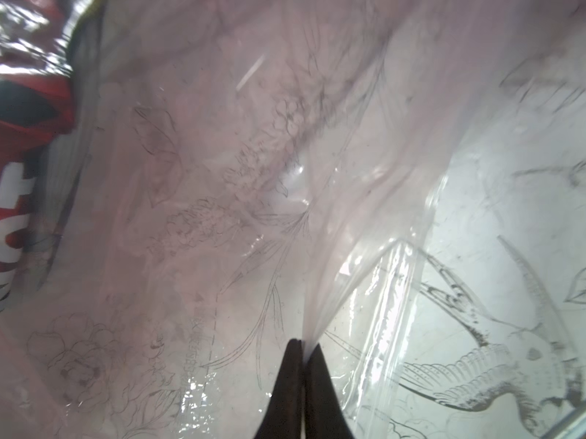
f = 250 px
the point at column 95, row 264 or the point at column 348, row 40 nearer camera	The point at column 348, row 40.
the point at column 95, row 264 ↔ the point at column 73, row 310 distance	40mm.
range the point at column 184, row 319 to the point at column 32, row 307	128mm.
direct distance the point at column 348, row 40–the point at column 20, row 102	207mm.
